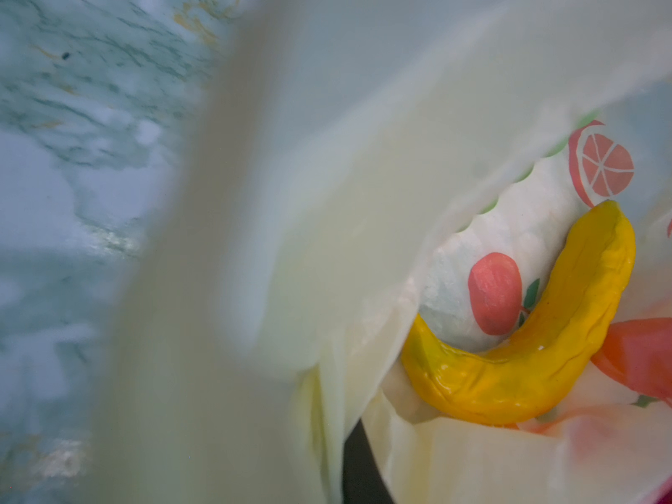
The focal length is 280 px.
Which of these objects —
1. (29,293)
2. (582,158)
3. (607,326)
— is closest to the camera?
(29,293)

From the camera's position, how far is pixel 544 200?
0.582ft

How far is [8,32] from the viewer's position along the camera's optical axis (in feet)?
0.272

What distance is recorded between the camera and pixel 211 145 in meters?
0.107

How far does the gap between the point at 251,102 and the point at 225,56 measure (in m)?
0.019

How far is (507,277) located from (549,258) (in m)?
0.037

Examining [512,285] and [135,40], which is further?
[512,285]

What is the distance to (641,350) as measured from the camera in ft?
0.478

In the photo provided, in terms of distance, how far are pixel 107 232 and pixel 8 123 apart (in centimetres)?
4.1

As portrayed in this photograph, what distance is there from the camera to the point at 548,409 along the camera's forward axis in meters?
0.140

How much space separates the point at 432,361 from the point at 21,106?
0.170 meters

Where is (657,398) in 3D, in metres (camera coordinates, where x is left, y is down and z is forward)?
(-0.150, 0.065, 0.140)

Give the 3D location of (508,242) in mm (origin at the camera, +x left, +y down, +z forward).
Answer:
(-99, -5, 165)

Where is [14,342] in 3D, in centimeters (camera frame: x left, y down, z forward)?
(9.6, 2.5, 8.4)

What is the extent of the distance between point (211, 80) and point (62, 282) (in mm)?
83

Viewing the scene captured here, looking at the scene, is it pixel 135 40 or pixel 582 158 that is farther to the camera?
pixel 582 158

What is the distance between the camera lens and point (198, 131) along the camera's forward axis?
0.105 meters

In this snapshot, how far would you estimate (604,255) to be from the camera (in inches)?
6.20

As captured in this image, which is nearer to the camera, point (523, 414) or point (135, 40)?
point (135, 40)

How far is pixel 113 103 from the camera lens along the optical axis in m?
0.094

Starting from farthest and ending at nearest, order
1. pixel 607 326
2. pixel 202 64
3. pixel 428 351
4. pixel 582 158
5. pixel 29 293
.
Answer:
pixel 582 158 → pixel 607 326 → pixel 428 351 → pixel 202 64 → pixel 29 293

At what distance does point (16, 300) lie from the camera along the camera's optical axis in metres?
0.084

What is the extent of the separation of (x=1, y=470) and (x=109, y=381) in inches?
1.21
